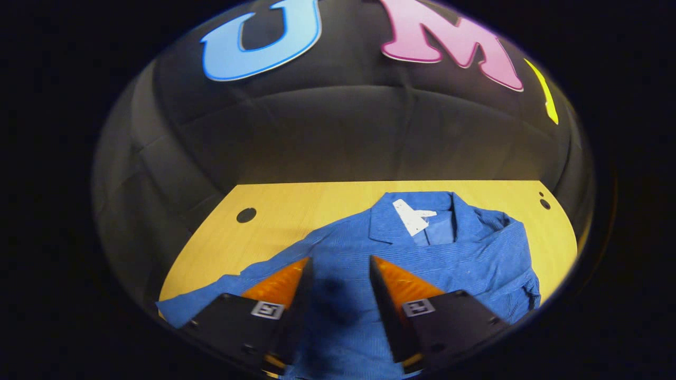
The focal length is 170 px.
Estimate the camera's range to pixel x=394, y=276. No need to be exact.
Depth: 11 centimeters.
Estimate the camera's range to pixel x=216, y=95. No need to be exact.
Depth: 26 centimeters.
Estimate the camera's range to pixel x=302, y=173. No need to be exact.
Depth: 43 centimeters.
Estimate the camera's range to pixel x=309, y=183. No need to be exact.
Depth: 45 centimeters.
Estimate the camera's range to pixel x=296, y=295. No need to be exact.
Depth: 9 centimeters.
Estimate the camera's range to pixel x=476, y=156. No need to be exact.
Depth: 31 centimeters.
